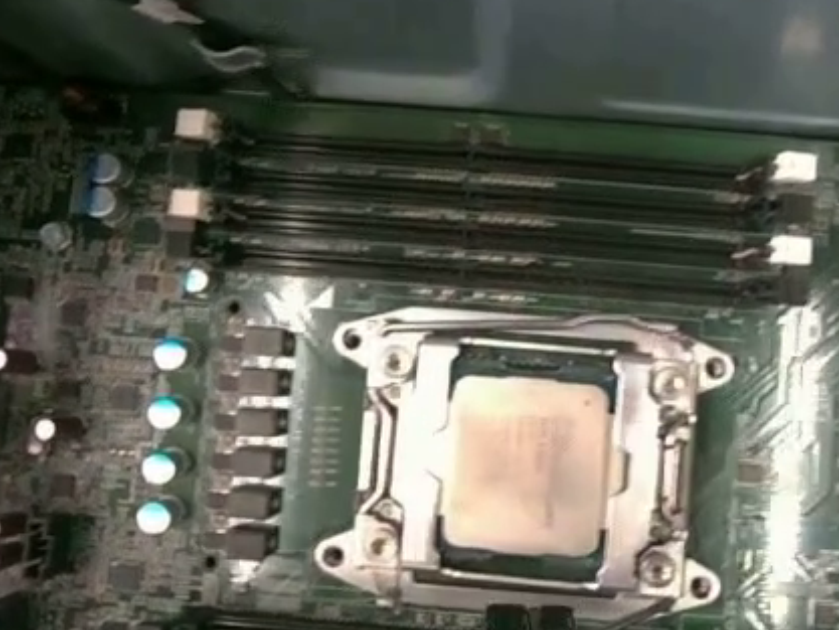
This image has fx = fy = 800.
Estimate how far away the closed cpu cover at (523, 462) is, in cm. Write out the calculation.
Physical size: about 8.3 cm
Edges: (361, 448), (691, 478)
Apparent size = sqrt((691 - 361)^2 + (478 - 448)^2) = 331 px
Depth = focal length * physical size / apparent size = 800 * 8.3 / 331 = 20.1 cm
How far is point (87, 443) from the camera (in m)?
0.207
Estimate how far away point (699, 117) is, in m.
0.205
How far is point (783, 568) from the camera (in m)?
0.203
